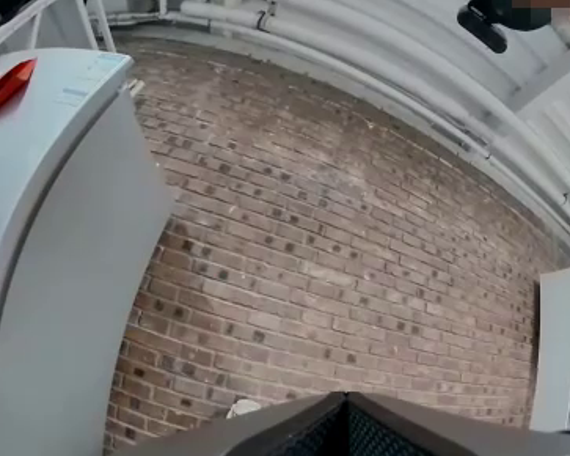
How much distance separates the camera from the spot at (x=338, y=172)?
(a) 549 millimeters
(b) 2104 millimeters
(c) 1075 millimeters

(c)

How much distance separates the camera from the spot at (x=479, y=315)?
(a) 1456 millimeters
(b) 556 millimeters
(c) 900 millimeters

(c)

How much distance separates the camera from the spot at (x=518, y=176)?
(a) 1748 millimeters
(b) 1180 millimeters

(b)

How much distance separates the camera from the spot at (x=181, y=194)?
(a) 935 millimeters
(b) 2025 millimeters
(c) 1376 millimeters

(a)

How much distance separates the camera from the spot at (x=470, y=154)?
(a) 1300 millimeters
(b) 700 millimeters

(a)

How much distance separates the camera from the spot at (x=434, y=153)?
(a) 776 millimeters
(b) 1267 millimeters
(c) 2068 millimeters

(b)

